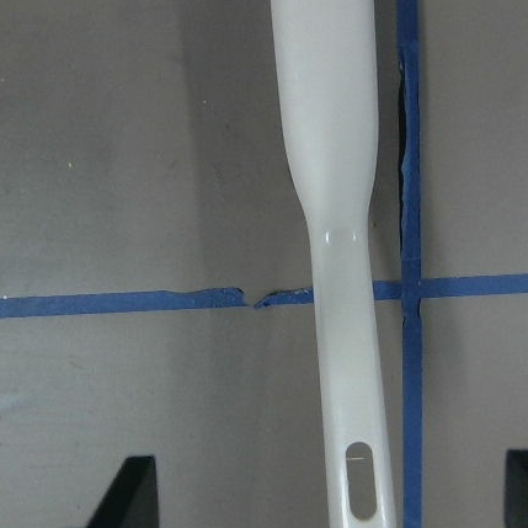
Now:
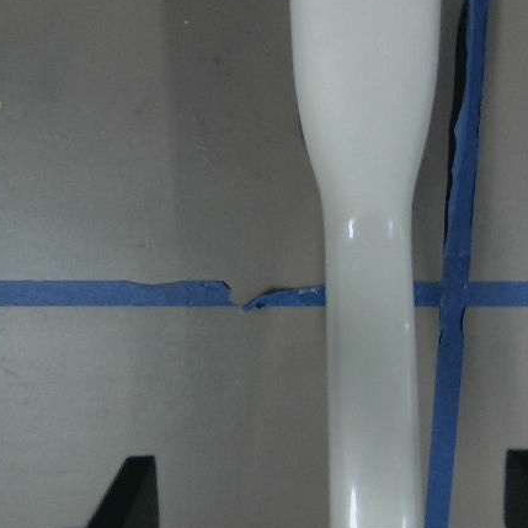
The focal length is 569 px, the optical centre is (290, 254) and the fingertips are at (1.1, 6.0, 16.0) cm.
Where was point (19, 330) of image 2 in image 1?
[84, 332]
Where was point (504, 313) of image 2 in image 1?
[449, 302]
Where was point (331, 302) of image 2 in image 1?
[317, 299]
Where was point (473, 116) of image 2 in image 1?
[414, 158]
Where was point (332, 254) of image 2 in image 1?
[317, 257]
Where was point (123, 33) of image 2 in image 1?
[159, 111]
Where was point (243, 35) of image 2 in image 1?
[246, 109]
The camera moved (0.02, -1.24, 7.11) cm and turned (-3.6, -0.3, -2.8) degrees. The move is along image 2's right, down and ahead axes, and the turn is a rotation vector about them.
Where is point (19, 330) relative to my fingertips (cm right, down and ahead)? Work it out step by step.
In image 1: (84, 332)
Lens distortion: small
With the camera's turn undone = (84, 332) rotated by (3.6, 0.3, 2.8) degrees = (86, 286)
Disparity in x = 86 - 19 = 67 px
Pixels from centre = 86 - 290 = -204 px
Depth = (focal length * move right - pixels from centre * move ahead) / disparity = (569 * 0.02 - (-204) * 7.11) / 67 = (11.38 - (-1450.44)) / 67 = 1461.82 / 67 = 21.8 cm
Right of the camera = (x - centre x) * depth / focal length = (19 - 290) * 21.8 / 569 = -10.4 cm
Down from the camera = (y - centre y) * depth / focal length = (330 - 254) * 21.8 / 569 = 2.9 cm
From the fingertips = (right, down, depth) - fingertips = (-10.4, 2.9, 21.8) - (1.1, 6.0, 16.0) = (-11.5, -3.1, 5.8) cm
Between the fingers? no
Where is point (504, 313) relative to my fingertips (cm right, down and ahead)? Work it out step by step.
In image 1: (449, 302)
Lens distortion: small
With the camera's turn undone = (449, 302) rotated by (3.6, 0.3, 2.8) degrees = (450, 274)
Disparity in x = 450 - 504 = -54 px
Pixels from centre = 450 - 290 = 160 px
Depth = (focal length * move right - pixels from centre * move ahead) / disparity = (569 * 0.02 - 160 * 7.11) / (-54) = (11.38 - 1137.6) / (-54) = -1126.22 / (-54) = 20.9 cm
Right of the camera = (x - centre x) * depth / focal length = (504 - 290) * 20.9 / 569 = 7.9 cm
Down from the camera = (y - centre y) * depth / focal length = (313 - 254) * 20.9 / 569 = 2.2 cm
From the fingertips = (right, down, depth) - fingertips = (7.9, 2.2, 20.9) - (1.1, 6.0, 16.0) = (6.8, -3.8, 4.9) cm
Between the fingers? no
